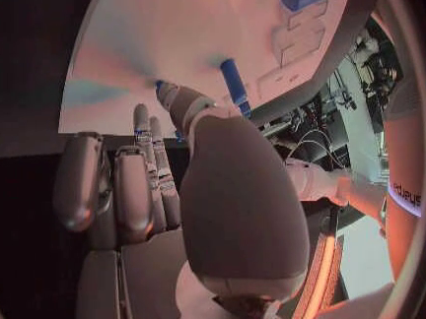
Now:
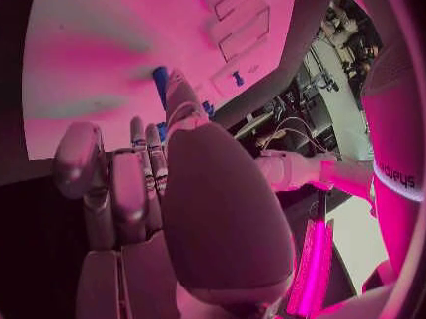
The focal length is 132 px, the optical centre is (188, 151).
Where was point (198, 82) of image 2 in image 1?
[248, 80]
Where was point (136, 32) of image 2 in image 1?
[221, 18]
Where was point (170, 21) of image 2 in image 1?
[249, 18]
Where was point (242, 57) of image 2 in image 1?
[290, 66]
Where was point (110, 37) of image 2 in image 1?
[198, 14]
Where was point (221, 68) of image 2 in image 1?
[269, 71]
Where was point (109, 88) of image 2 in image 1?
[175, 66]
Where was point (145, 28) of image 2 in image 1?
[229, 17]
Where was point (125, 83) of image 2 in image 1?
[191, 66]
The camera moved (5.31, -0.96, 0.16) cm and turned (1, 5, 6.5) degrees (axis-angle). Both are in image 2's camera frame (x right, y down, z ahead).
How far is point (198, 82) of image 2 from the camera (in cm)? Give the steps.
Match in image 1: (248, 80)
Lens distortion: too large to triangulate
Depth by eye ≈ 19.9 cm
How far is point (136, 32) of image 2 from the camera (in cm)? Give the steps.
Match in image 1: (221, 18)
Lens distortion: too large to triangulate
Depth by eye ≈ 8.9 cm
